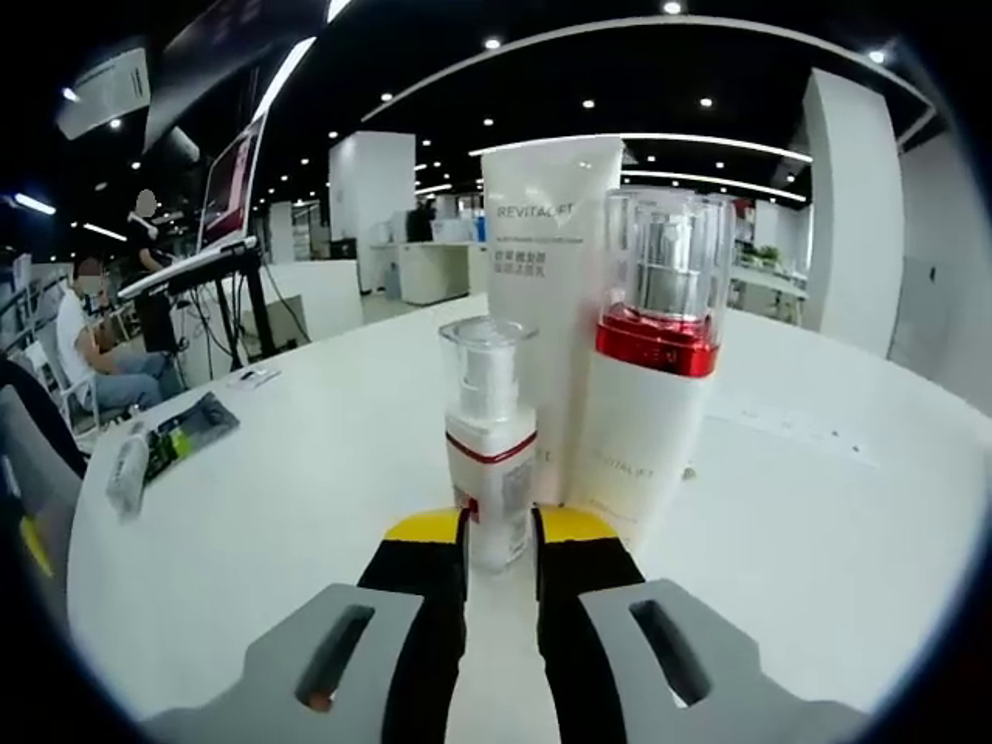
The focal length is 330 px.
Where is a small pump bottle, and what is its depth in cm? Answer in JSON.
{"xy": [490, 442], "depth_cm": 10.5}
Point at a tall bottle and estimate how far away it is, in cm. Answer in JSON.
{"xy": [651, 365], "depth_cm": 8.2}
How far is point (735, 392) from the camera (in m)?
0.300
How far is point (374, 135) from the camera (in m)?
3.550
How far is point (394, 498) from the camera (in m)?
0.190
